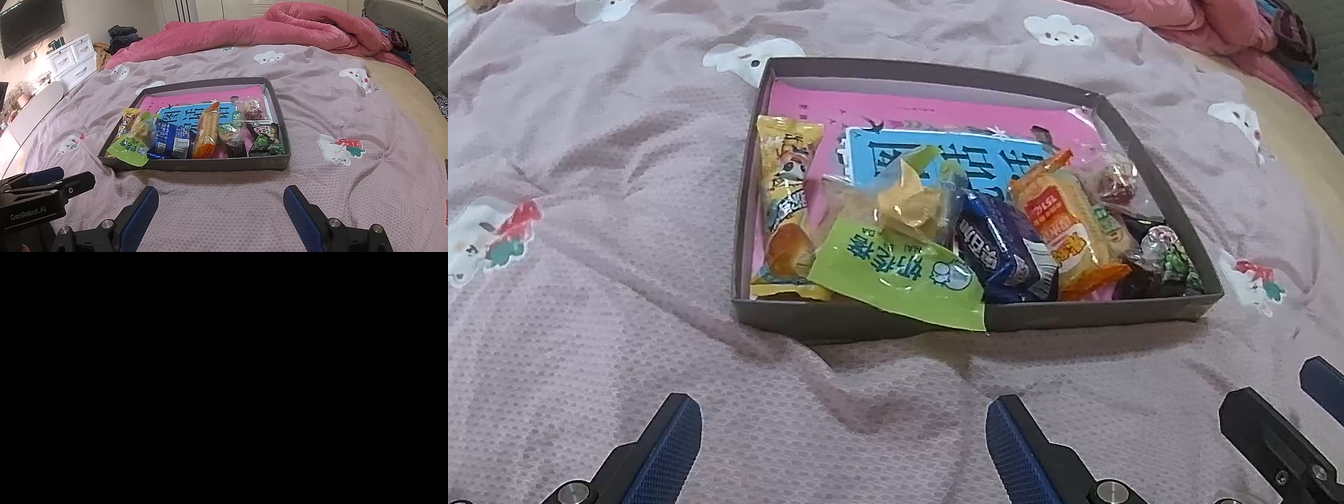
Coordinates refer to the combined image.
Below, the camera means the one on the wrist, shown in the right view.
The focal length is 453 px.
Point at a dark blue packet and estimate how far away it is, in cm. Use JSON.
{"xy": [997, 248], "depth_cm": 20.3}
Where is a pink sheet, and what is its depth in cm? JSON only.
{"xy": [931, 120], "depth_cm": 33.5}
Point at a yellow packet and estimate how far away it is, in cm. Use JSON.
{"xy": [785, 204], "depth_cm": 22.5}
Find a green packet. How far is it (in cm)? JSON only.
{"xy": [902, 278], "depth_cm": 20.1}
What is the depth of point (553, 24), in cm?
38.0
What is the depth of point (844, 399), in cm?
19.6
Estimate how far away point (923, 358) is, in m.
0.198
